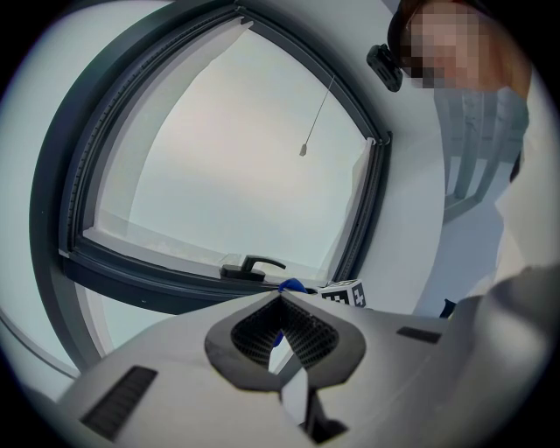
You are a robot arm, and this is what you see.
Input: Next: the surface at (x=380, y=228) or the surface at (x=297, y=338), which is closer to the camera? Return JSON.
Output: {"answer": "surface at (x=297, y=338)"}
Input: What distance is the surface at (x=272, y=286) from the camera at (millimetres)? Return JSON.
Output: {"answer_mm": 339}
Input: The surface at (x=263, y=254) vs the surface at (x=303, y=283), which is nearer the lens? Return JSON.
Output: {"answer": "surface at (x=263, y=254)"}
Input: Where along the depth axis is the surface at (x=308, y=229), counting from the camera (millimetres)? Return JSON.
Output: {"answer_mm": 429}
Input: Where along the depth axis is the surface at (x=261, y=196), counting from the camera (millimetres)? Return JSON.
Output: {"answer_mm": 329}
